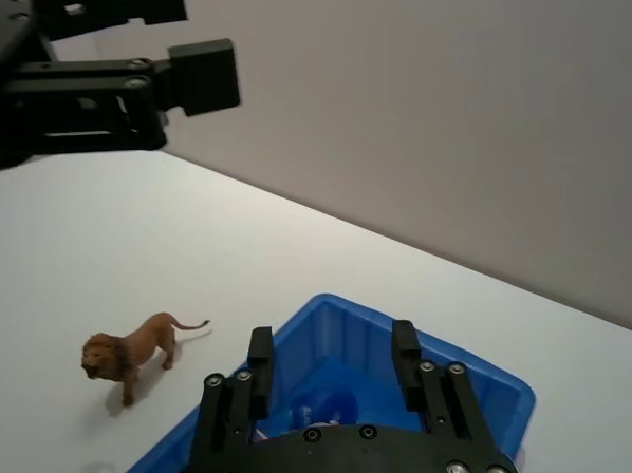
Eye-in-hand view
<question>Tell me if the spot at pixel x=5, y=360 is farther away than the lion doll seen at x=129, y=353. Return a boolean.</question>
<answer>True</answer>
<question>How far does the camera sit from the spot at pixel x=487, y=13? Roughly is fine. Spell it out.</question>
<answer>Thirty-seven centimetres</answer>
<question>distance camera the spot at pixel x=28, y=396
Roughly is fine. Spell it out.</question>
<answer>Thirty-eight centimetres</answer>
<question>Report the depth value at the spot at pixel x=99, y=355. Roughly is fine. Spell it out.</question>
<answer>Thirty-two centimetres</answer>
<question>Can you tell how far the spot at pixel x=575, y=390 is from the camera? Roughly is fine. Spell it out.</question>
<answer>Thirty-five centimetres</answer>
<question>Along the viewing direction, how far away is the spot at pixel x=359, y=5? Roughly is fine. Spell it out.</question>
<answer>Forty-four centimetres</answer>
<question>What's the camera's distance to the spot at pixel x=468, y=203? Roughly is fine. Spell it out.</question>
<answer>Forty-seven centimetres</answer>
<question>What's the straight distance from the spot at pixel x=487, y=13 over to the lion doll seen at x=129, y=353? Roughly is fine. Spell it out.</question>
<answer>Forty-three centimetres</answer>
